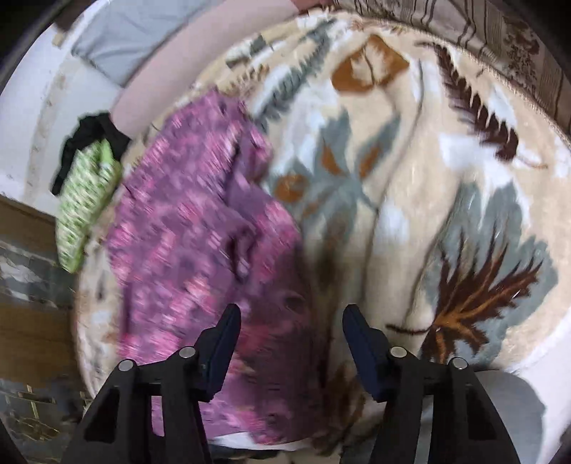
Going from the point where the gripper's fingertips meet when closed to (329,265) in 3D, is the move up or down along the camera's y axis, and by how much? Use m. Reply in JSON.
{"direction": "up", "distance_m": 0.028}

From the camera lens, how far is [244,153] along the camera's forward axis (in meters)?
0.192

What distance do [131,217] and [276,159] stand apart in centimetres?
31.5

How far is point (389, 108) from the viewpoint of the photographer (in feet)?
0.499

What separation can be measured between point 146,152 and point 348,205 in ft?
1.442

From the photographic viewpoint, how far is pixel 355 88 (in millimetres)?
176

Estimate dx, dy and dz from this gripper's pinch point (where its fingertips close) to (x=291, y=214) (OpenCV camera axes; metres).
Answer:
(0.002, -0.067, 0.046)

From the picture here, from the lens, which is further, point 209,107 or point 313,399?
point 209,107

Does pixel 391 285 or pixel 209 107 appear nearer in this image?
pixel 391 285

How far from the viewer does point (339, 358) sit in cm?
12.3

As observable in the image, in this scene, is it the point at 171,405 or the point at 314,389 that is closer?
the point at 171,405

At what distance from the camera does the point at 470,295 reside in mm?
93

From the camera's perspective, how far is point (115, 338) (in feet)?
0.998

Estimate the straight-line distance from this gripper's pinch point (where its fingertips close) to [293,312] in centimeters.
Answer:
0.3

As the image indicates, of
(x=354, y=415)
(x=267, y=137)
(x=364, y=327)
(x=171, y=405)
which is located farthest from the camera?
(x=267, y=137)

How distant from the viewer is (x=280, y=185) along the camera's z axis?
7.52 inches

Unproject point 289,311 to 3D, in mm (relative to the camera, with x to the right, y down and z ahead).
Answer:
(2, 35, 131)

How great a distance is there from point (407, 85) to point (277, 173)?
0.160 m

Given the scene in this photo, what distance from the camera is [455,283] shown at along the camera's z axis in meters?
0.096

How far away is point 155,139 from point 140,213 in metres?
0.176

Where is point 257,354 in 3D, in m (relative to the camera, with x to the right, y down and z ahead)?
(-0.018, 0.062, 0.124)

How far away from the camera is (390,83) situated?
150 mm

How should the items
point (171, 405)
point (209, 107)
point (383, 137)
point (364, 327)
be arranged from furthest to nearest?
point (209, 107) → point (383, 137) → point (364, 327) → point (171, 405)

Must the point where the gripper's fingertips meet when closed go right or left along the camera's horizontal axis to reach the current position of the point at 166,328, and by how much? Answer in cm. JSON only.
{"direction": "left", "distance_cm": 12.8}

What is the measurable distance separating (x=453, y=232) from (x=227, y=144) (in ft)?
0.659

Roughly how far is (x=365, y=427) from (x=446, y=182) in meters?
0.168

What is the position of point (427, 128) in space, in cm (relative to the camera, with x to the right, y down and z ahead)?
(10.3, -9.2, 11.9)
